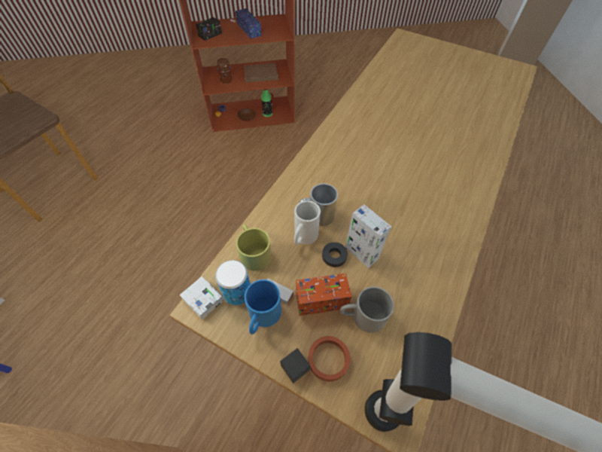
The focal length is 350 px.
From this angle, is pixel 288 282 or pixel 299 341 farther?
pixel 288 282

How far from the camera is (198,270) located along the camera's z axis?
183.9 cm

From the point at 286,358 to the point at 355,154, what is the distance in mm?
716

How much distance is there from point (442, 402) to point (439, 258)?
2.857 ft

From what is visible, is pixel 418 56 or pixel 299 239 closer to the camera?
pixel 299 239

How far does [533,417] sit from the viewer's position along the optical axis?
427 mm

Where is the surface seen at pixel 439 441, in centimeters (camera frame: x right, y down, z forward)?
(55.8, 86.8, 141.8)

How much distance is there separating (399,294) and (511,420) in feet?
1.592

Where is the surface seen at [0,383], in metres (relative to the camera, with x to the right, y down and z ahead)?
(-1.304, 0.684, 1.522)

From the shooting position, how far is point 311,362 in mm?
793

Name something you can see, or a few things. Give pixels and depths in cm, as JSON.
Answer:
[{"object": "mug", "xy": [253, 246], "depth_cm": 98.6}, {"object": "box", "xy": [202, 297], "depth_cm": 87.3}]

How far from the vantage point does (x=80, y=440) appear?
0.725 metres

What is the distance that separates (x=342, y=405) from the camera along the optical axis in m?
0.767

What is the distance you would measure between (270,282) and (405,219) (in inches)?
18.52

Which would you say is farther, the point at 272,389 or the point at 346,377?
the point at 272,389

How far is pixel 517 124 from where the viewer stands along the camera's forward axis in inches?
50.95

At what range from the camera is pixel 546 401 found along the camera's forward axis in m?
0.444

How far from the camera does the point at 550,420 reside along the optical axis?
430mm
